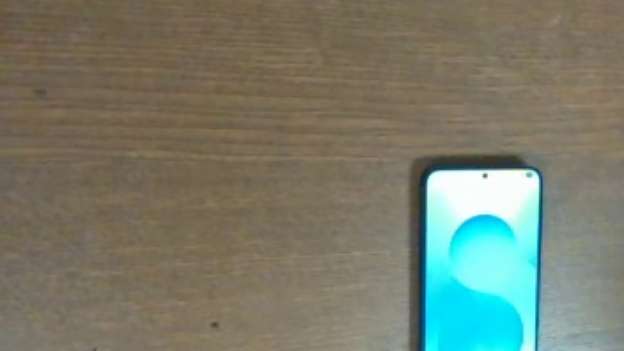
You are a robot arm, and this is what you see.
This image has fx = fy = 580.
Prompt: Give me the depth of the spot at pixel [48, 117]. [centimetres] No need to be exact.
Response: Close to 30 cm.

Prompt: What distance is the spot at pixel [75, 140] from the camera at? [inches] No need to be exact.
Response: 12 in or so.

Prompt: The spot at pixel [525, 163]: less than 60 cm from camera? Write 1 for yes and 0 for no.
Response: 1

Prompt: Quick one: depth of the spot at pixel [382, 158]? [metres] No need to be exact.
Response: The camera is 0.33 m from the spot at pixel [382, 158].

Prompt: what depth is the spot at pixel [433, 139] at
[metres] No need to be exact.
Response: I'd say 0.33 m.

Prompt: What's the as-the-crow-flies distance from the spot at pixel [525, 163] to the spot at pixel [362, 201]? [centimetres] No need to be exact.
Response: Around 10 cm, point to point.

